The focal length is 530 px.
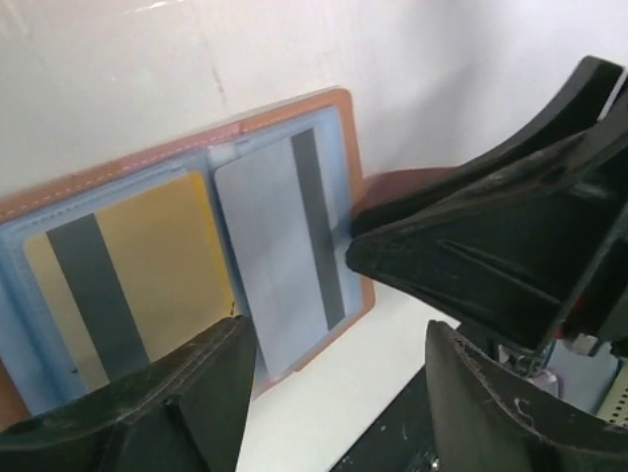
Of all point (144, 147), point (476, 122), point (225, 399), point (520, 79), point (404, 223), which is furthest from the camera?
point (520, 79)

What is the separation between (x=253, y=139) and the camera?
181mm

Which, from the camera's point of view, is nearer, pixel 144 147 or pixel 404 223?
pixel 144 147

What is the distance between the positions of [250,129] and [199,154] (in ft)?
0.078

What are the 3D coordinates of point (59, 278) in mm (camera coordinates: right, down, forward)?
(-63, 11, 134)

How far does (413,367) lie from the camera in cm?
29.9

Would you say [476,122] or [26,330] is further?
[476,122]

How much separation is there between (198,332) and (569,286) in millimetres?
126

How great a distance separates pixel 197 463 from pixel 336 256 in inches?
5.00

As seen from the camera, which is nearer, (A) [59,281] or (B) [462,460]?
(B) [462,460]

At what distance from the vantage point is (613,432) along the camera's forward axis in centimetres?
6.5

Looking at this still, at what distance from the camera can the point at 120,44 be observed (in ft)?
0.487

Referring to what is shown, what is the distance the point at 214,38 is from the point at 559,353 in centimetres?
47.2

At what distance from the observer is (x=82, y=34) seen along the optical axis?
141mm

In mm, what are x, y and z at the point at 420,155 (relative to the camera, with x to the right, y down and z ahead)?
(53, -40, 261)

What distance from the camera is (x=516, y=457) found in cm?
5.7

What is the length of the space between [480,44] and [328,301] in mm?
171

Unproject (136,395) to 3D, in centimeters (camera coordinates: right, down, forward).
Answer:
(-2.9, 2.7, 8.8)

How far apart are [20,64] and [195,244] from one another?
2.49 inches

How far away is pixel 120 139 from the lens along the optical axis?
0.501 feet

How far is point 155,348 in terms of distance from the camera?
0.158 m

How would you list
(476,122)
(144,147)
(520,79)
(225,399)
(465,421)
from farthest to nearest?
1. (520,79)
2. (476,122)
3. (144,147)
4. (225,399)
5. (465,421)

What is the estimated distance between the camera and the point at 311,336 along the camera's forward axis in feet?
0.694
